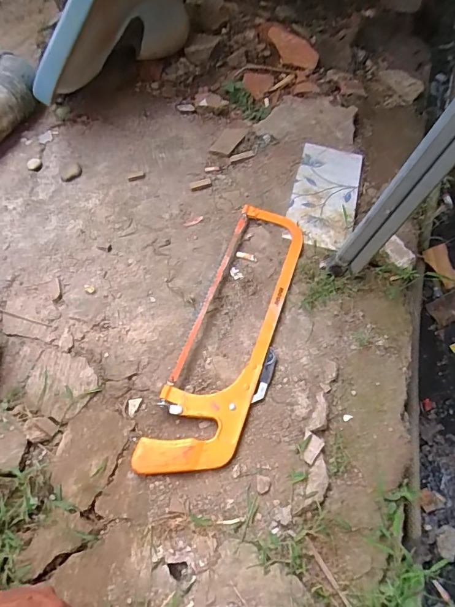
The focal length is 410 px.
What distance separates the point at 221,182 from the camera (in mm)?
775

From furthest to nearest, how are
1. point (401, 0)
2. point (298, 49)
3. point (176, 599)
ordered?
point (401, 0), point (298, 49), point (176, 599)

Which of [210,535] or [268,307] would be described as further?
[268,307]

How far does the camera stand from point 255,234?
0.690 m

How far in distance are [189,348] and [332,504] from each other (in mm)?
265

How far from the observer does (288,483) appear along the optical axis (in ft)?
1.595

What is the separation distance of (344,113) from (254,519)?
0.774 metres

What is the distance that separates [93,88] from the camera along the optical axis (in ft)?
3.004

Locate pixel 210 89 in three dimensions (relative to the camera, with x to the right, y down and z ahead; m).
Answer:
(-0.037, -0.474, 0.904)

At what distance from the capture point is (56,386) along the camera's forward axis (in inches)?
22.80

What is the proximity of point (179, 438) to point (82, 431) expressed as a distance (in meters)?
0.133

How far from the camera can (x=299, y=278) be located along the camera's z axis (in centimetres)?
65.1

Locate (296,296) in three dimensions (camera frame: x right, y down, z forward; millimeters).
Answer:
(107, -11, 632)

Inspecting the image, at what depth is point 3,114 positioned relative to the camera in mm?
822

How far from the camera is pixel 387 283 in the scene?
645 millimetres

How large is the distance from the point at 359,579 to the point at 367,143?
76.0cm

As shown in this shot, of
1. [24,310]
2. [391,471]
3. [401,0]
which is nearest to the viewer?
[391,471]

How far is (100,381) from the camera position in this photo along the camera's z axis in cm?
57.2

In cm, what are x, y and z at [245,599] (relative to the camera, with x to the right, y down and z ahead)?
(1.9, 30.9, 42.6)

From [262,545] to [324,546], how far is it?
7.1cm

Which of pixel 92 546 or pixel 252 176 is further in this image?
pixel 252 176

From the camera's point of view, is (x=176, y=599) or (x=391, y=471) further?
(x=391, y=471)

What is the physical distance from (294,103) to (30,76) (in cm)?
58.0
